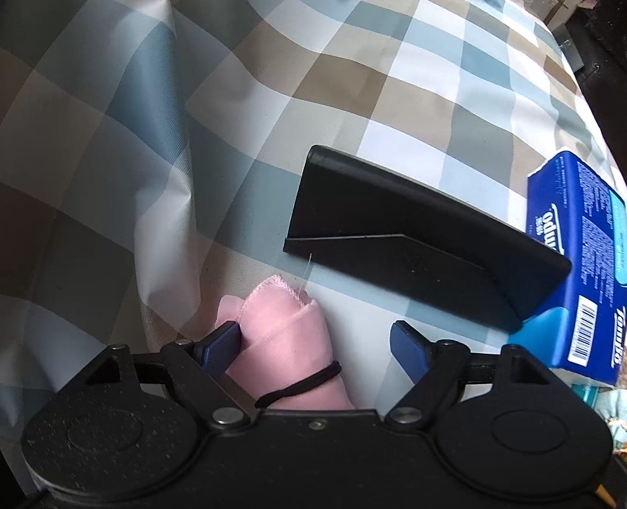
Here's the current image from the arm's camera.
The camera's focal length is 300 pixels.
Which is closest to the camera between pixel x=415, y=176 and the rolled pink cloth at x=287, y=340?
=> The rolled pink cloth at x=287, y=340 sits closer.
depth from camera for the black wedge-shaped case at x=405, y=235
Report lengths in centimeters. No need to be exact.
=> It's roughly 15 cm from the lens.
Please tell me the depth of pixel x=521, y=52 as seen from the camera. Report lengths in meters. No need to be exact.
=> Somewhere near 0.26 m.
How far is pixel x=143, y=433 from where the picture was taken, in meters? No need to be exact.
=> 0.05 m.
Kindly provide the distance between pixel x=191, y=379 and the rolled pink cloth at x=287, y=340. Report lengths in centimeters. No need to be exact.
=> Looks like 6 cm.
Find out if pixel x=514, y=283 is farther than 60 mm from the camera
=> yes
